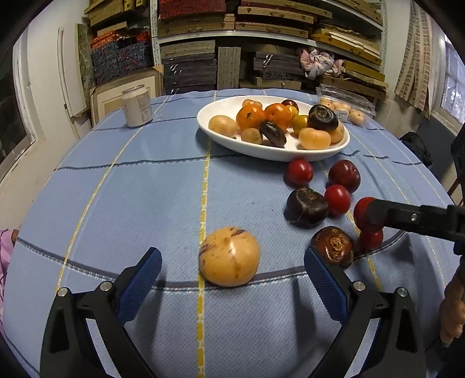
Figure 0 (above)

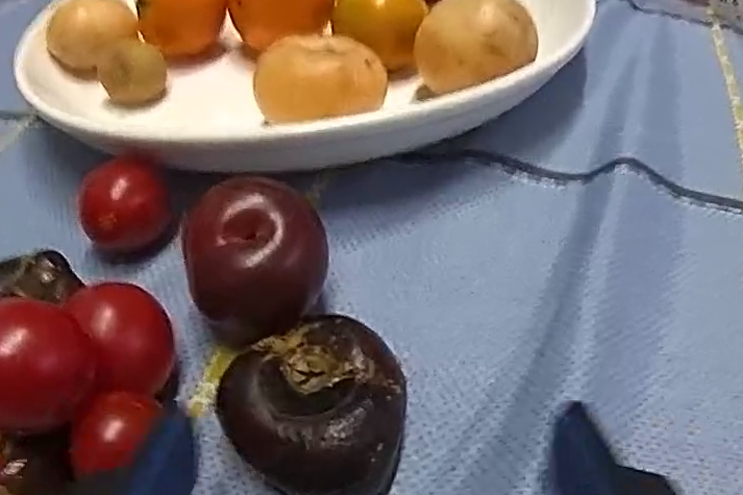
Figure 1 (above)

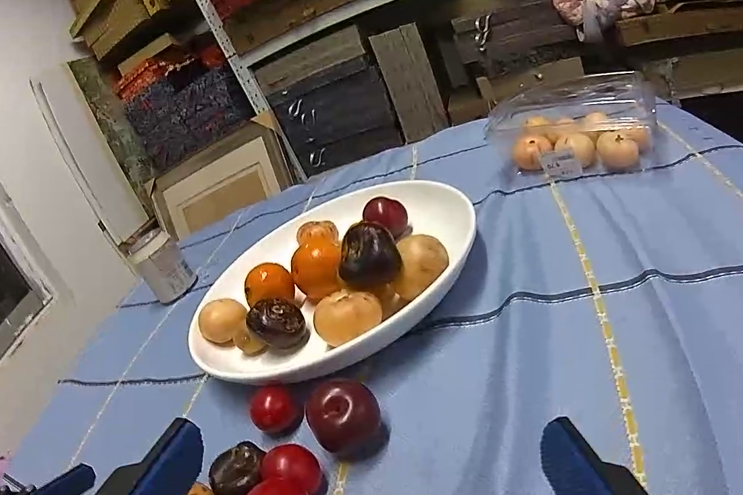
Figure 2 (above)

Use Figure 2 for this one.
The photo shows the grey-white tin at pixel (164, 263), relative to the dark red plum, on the left.
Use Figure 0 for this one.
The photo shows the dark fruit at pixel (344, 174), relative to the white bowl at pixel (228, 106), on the right.
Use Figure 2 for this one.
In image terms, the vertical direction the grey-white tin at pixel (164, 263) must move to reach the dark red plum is down.
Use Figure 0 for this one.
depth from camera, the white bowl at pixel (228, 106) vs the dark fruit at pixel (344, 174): farther
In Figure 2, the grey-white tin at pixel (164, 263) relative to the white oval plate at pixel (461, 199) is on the left.
